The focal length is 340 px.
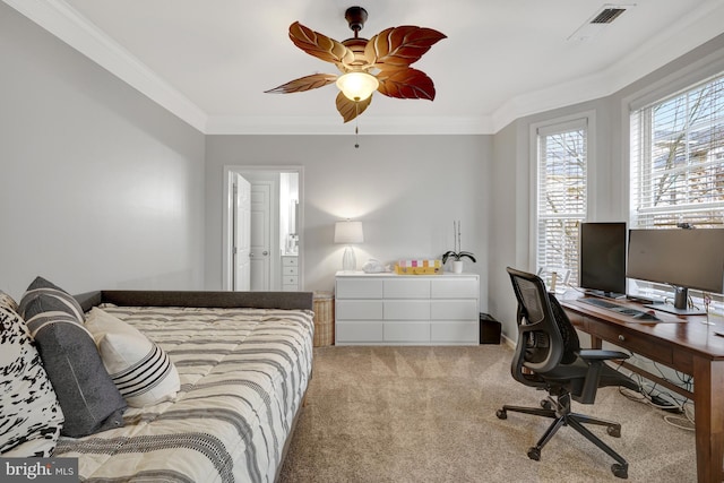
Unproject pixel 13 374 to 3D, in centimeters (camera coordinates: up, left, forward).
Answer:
(-35, 91, 89)

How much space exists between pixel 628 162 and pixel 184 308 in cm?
368

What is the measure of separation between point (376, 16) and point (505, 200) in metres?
2.43

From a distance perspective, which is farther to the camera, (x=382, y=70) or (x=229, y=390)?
(x=382, y=70)

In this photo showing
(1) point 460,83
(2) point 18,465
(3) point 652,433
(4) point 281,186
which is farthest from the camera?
(4) point 281,186

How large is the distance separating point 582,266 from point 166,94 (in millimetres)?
3983

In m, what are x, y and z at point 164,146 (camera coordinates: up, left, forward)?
(0.91, 1.90, 3.28)

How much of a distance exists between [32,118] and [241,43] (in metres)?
1.37

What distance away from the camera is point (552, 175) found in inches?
133

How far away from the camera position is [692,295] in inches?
92.4

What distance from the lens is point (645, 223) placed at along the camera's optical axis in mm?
2662

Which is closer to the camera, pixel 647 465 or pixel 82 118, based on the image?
pixel 647 465

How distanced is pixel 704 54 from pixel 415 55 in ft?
6.34

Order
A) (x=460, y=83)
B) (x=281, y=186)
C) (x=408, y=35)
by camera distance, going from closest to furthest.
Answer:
(x=408, y=35)
(x=460, y=83)
(x=281, y=186)

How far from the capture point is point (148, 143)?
9.92 ft

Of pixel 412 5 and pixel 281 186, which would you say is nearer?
pixel 412 5

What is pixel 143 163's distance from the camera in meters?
2.93

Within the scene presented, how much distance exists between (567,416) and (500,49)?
2.54 m

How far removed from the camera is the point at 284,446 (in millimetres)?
1531

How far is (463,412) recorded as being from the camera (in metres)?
2.30

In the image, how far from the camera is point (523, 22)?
2262mm

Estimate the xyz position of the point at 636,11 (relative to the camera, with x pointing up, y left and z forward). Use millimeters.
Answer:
(1450, -1732, 2156)

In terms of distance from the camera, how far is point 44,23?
204 centimetres
